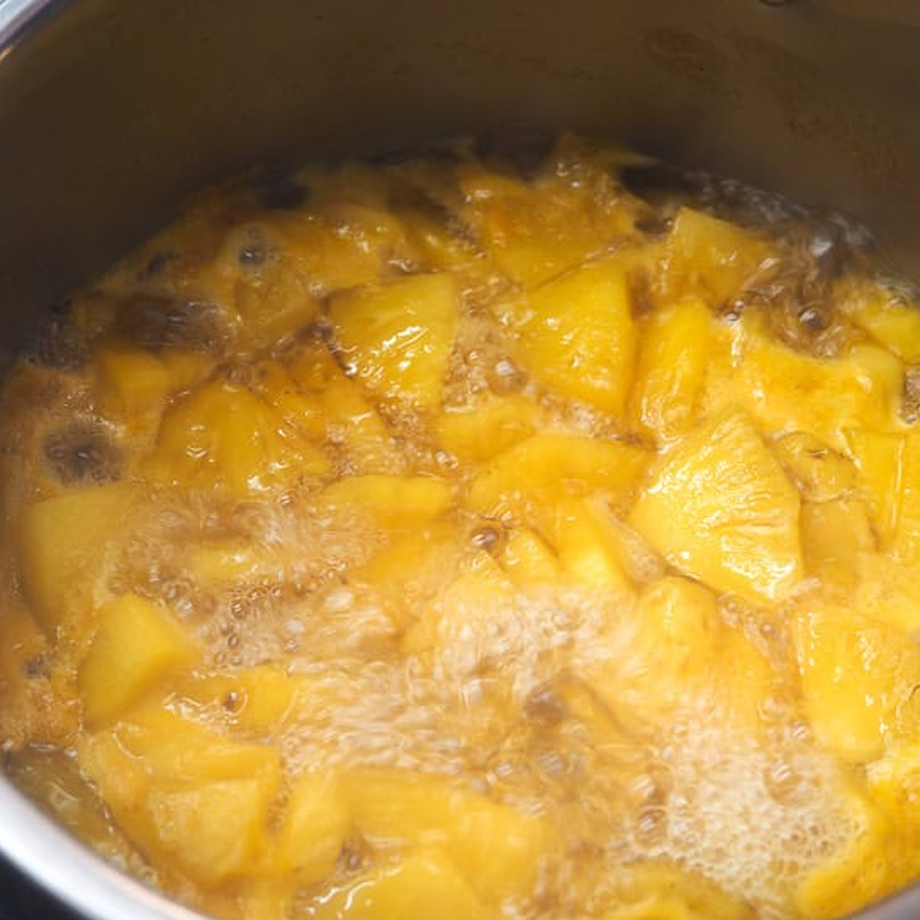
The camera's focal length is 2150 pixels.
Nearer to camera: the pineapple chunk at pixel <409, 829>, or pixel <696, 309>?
The pineapple chunk at pixel <409, 829> sits closer.
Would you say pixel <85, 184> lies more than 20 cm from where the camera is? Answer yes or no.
yes
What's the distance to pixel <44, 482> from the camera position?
I'd estimate 40.2 cm.
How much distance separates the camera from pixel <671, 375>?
It's 41.7 cm away.
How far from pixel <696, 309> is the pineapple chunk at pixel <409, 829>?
Estimated: 12.4 cm.
